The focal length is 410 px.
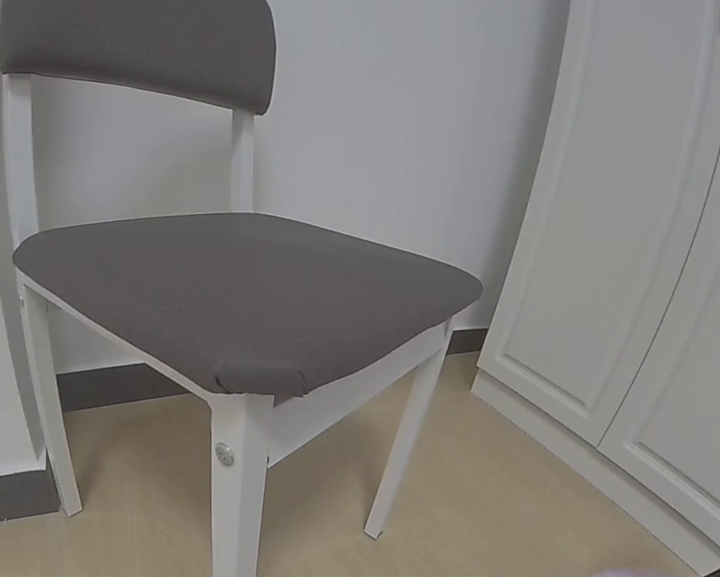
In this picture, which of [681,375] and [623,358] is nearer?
[681,375]

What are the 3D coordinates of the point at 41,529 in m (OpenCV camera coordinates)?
(-0.470, 0.334, 0.425)

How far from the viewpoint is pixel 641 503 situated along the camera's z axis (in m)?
0.753

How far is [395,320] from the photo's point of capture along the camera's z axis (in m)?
0.280

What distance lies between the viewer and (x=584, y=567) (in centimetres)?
60.4

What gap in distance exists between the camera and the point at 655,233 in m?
0.785

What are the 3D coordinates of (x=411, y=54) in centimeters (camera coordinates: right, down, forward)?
(12.9, -54.8, 94.3)

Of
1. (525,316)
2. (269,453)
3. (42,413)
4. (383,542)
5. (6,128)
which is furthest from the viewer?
(525,316)

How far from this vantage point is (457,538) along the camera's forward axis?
2.047ft

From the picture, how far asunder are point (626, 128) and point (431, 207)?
0.508 meters

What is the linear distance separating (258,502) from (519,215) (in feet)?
4.390

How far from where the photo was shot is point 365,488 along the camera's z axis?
0.700m

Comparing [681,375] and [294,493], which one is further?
[681,375]

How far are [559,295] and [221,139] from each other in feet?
2.651

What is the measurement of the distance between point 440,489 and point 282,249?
59.0 cm

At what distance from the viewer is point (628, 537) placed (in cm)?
69.9

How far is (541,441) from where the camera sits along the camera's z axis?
98.2cm

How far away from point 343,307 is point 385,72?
0.822 m

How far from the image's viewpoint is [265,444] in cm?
21.9

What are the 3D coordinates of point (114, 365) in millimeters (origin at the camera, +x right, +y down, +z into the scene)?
(-501, 141, 744)

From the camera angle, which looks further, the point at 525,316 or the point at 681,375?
the point at 525,316

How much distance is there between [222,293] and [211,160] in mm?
597

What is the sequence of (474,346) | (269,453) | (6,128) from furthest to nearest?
1. (474,346)
2. (6,128)
3. (269,453)
